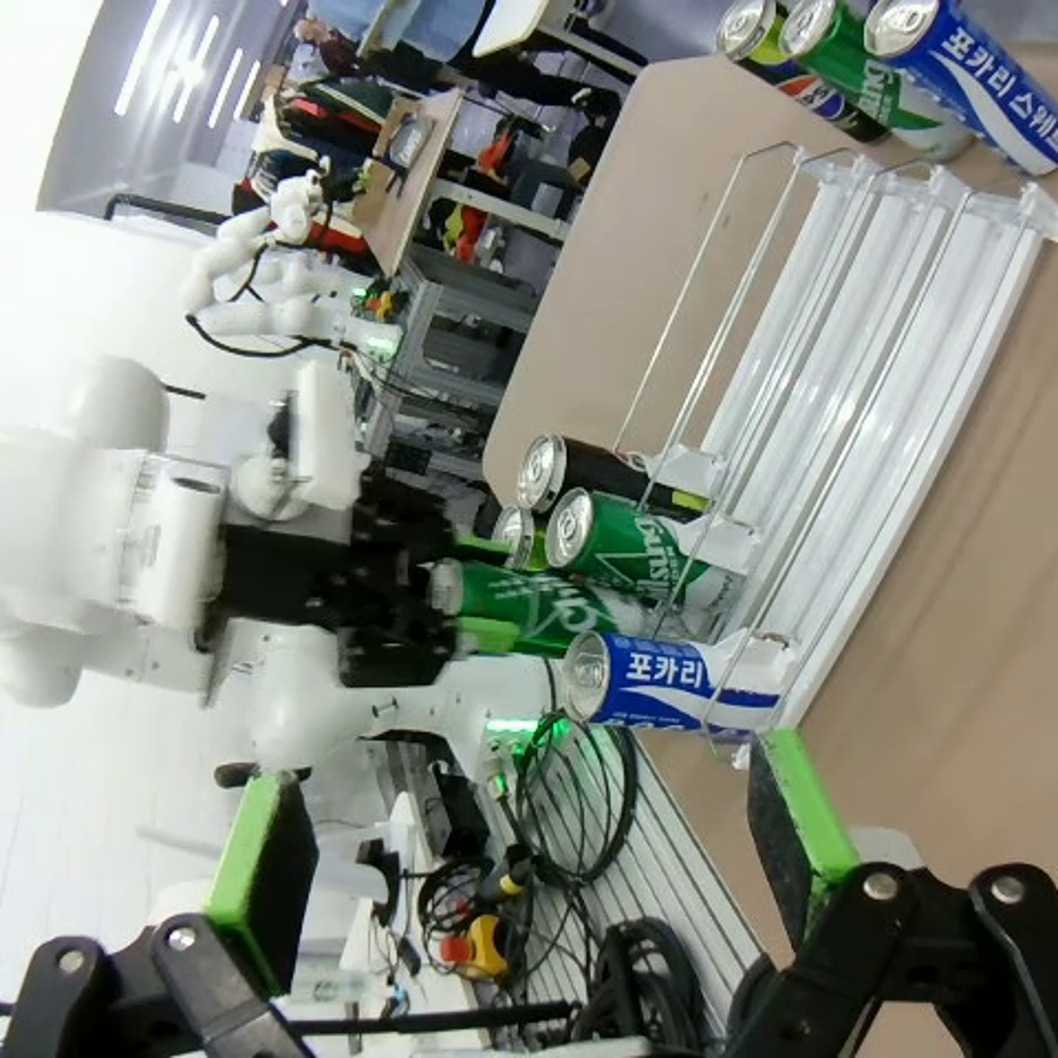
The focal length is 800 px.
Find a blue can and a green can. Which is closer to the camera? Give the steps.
Blue can: at (924, 38), depth: about 30.7 cm
Green can: at (616, 545), depth: about 48.5 cm
Depths: 30.7 < 48.5
Closer to the camera: blue can
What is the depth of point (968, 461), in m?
0.410
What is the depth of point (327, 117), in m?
3.399
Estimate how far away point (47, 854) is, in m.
2.349
